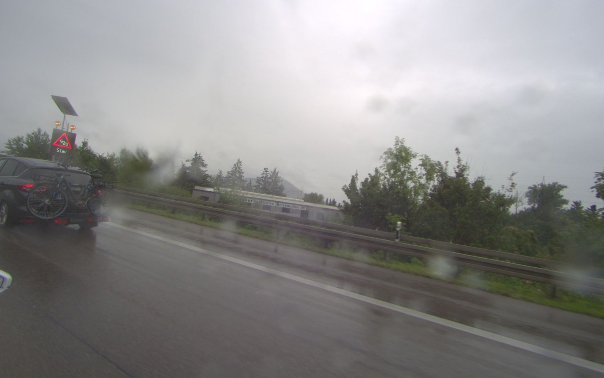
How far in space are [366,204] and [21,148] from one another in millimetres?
40349

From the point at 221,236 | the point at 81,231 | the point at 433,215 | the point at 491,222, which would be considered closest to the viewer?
the point at 81,231

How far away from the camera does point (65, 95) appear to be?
2200 centimetres

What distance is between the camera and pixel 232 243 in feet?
28.9

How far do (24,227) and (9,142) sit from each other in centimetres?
4114

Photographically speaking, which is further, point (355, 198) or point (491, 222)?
point (355, 198)

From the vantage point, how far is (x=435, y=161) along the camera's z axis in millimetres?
15841

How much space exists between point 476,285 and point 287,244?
5.47 metres

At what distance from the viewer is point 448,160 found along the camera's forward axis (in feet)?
51.1

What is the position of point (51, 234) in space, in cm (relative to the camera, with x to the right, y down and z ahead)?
(-495, 71, 610)

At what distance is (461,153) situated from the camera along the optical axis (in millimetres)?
15034

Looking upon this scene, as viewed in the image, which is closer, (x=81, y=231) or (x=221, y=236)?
(x=81, y=231)

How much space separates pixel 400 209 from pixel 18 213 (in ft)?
53.0

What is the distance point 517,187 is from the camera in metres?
15.0

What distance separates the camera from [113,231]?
22.0ft

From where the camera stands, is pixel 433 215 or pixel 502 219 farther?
pixel 502 219

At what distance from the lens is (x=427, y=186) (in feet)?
50.8

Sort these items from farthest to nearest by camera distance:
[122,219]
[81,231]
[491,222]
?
[491,222] → [122,219] → [81,231]

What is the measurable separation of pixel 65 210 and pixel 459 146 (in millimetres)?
15439

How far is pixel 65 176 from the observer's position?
19.9ft

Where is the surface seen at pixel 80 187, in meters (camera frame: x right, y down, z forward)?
(-4.43, -0.19, 6.17)

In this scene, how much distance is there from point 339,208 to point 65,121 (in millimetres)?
21027

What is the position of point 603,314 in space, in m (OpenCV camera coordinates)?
(6.06, 2.28, 6.27)
